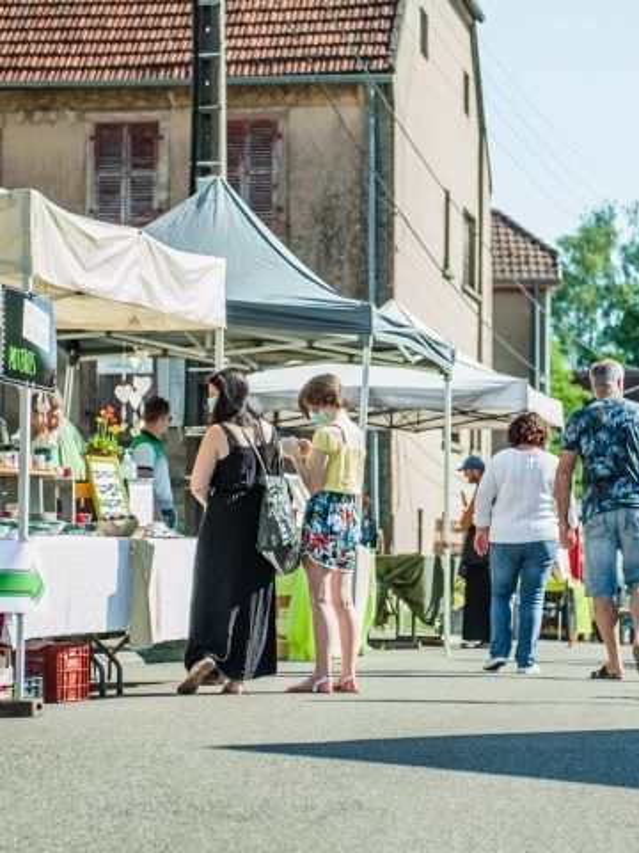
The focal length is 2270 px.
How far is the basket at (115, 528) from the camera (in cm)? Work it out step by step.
Endpoints: (97, 530), (138, 526)
Real size ~ 25.0 cm
Apparent size = sqrt((138 - 97)**2 + (530 - 526)**2) = 41 px
Depth = focal length * real size / apparent size = 2270 * 25.0 / 41 = 1384.1 cm
